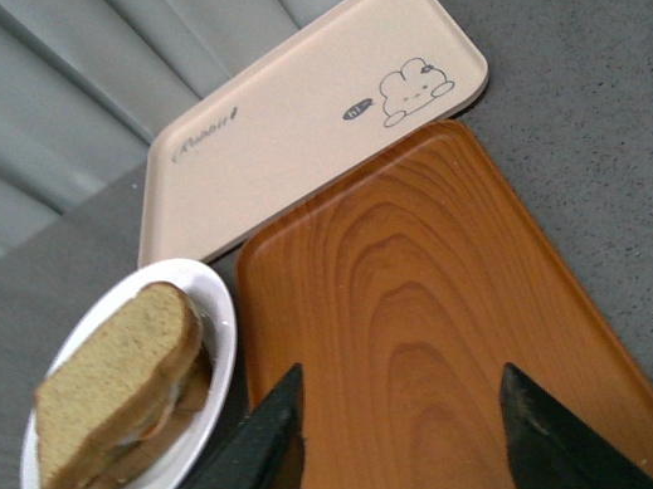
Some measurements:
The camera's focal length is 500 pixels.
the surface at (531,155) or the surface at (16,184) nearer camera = the surface at (531,155)
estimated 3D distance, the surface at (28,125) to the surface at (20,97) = 0.04m
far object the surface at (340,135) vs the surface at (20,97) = the surface at (20,97)
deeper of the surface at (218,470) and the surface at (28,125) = the surface at (28,125)
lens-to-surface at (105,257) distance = 0.59m
